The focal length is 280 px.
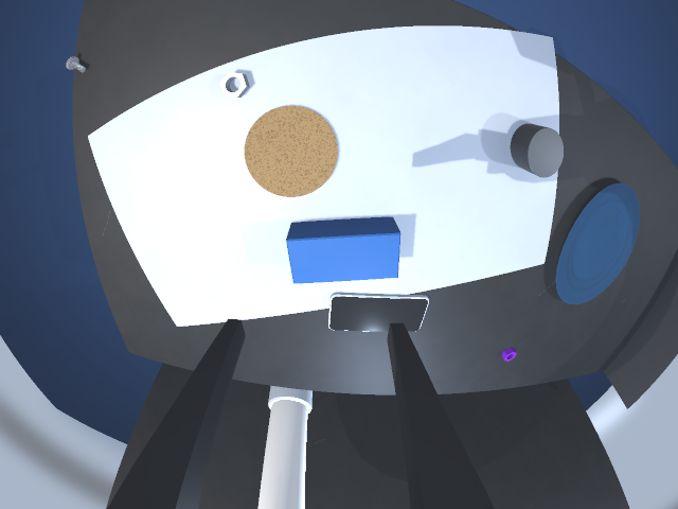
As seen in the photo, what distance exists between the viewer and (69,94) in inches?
29.03

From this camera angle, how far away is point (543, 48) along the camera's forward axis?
213mm

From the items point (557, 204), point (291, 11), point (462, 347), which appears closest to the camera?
point (291, 11)

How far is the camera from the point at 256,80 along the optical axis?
0.805 feet

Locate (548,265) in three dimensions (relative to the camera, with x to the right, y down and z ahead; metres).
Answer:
(0.341, 0.018, 0.373)

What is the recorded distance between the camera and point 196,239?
33.6cm

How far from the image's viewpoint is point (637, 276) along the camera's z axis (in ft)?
1.320

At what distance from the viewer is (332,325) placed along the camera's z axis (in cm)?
40.3

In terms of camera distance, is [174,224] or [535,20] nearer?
[174,224]

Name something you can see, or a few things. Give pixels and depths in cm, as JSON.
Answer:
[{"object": "block", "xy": [343, 249], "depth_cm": 29.6}, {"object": "nut", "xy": [229, 80], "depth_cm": 23.6}, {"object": "plate", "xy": [599, 244], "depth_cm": 35.0}, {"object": "phone", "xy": [375, 311], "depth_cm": 39.1}, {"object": "cylinder", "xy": [537, 150], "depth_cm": 24.7}, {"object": "coaster", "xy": [290, 151], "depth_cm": 28.3}]

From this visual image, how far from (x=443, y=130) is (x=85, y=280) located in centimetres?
199.9

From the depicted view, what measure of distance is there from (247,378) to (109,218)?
1.219 ft

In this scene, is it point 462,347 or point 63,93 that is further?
point 63,93

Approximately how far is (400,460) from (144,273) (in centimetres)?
67.1

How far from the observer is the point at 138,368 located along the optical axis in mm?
1688

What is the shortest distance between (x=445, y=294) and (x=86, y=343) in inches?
103.11

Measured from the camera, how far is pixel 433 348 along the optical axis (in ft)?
1.484

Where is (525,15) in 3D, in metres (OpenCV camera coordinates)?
(0.758, -0.969, 0.666)
